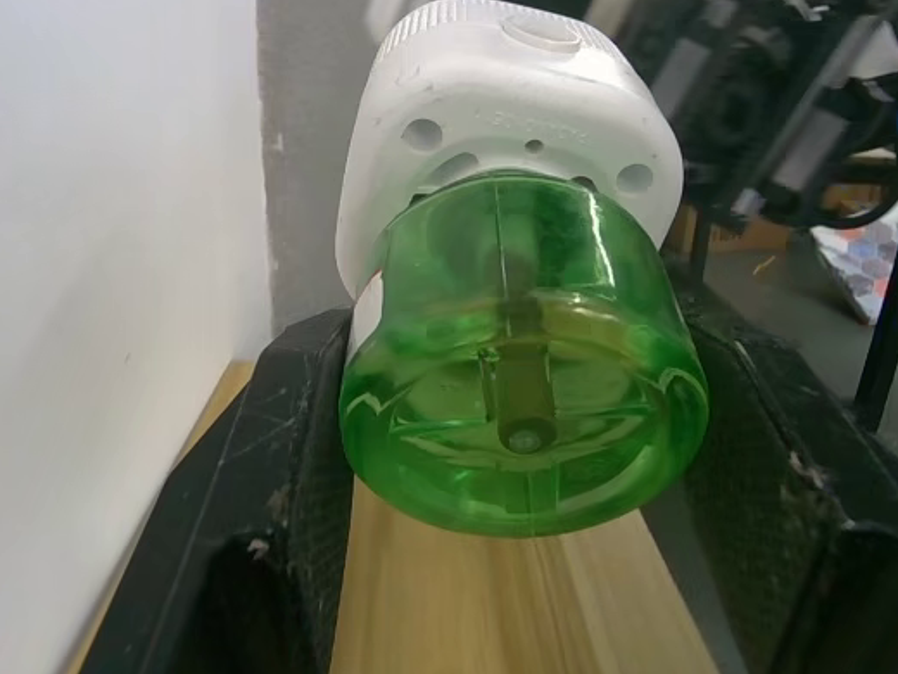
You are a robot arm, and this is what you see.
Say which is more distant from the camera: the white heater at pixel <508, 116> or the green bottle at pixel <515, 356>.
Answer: the white heater
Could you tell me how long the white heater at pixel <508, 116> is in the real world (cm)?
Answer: 7.5 centimetres
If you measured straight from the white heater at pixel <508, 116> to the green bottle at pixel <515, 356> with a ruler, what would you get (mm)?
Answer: 36 millimetres
